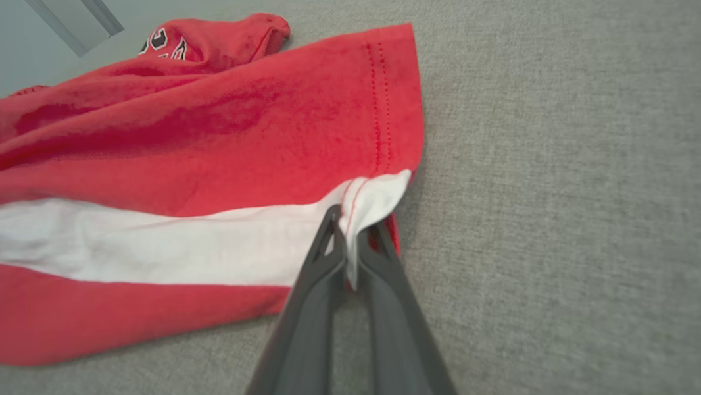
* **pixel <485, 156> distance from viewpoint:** 119 mm
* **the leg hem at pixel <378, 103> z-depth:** 128 mm
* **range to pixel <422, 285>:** 100 mm
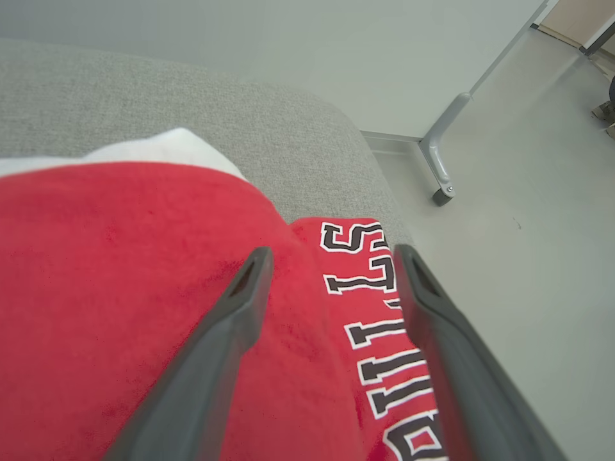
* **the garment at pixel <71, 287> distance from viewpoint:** 92 mm
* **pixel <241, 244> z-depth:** 124 mm
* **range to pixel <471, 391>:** 59 mm
